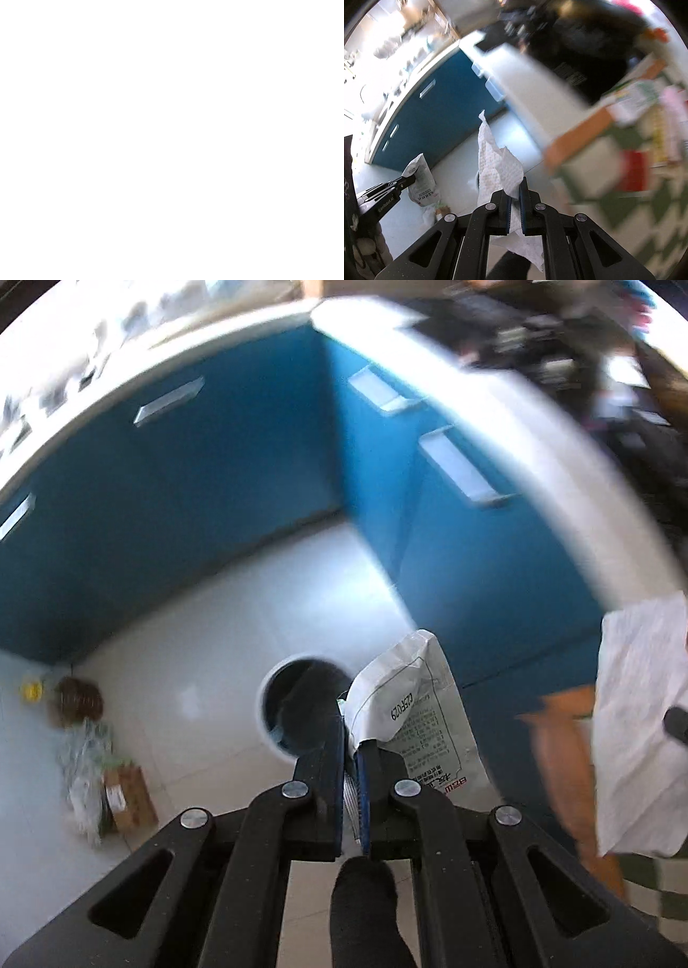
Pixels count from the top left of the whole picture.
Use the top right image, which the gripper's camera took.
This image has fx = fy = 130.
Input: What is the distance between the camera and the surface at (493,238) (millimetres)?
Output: It's 103 millimetres away.
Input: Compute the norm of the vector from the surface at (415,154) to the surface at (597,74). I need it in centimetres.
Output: Somewhere around 131.7 centimetres.
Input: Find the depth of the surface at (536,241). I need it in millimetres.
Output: Maybe 96 millimetres.
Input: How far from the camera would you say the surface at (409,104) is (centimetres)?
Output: Approximately 59.2 centimetres.
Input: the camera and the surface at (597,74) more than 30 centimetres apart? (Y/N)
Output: N.
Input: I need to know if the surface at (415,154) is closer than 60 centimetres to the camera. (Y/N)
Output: N.
